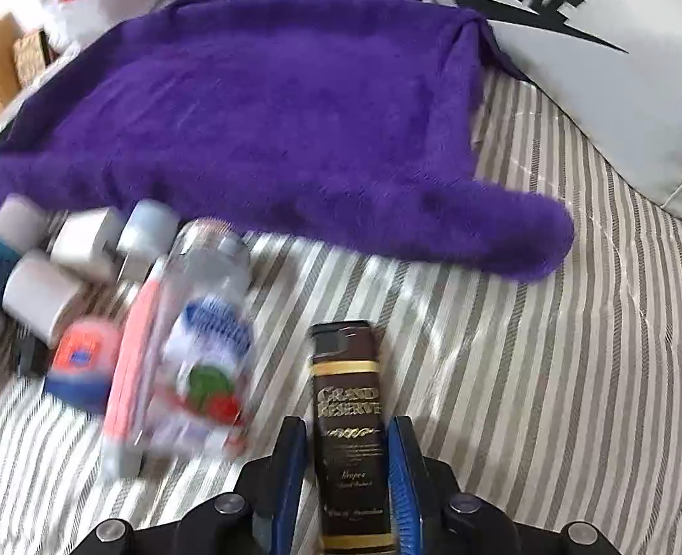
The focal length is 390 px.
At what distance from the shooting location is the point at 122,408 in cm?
9.9

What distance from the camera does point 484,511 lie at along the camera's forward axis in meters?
0.064

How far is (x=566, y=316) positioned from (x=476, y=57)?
14.8 centimetres

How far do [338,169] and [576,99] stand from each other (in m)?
0.149

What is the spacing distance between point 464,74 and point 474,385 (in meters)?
0.148

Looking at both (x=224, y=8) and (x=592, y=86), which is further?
(x=224, y=8)

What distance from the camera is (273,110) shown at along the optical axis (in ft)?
0.690

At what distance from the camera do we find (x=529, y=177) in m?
0.181

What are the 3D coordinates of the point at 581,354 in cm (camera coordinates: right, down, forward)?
(9.4, 2.7, 13.0)

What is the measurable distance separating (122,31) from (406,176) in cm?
35.5

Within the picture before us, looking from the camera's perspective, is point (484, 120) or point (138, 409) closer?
point (138, 409)

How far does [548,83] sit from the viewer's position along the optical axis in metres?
0.199

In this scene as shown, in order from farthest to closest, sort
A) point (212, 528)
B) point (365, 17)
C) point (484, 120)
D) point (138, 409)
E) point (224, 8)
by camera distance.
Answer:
point (224, 8) > point (365, 17) > point (484, 120) > point (138, 409) > point (212, 528)

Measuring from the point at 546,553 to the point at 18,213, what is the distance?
0.255 m

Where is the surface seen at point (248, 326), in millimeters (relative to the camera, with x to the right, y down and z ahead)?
(-31, 16, 127)

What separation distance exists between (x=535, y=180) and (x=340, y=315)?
0.405ft

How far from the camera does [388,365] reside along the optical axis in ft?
0.437

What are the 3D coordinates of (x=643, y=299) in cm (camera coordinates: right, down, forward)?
(13.9, 0.5, 14.1)

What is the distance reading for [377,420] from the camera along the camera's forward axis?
0.111m

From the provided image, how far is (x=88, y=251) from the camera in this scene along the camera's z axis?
0.140 m

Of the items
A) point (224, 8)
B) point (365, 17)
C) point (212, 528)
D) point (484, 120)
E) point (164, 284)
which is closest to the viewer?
point (212, 528)

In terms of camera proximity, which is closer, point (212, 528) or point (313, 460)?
point (212, 528)

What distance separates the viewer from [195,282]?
126mm
